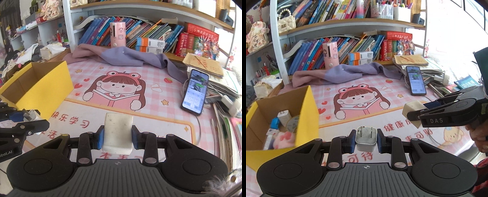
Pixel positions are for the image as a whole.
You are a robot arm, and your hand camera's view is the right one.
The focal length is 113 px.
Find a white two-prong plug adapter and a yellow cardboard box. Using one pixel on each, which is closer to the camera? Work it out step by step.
White two-prong plug adapter: at (366, 140), depth: about 12.3 cm
Yellow cardboard box: at (308, 115), depth: about 24.1 cm
Comparison: 12.3 < 24.1
Answer: white two-prong plug adapter
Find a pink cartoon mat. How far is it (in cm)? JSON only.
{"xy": [360, 98], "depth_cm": 44.4}
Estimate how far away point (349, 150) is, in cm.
9.4
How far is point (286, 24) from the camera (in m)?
0.36
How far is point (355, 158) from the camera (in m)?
0.25
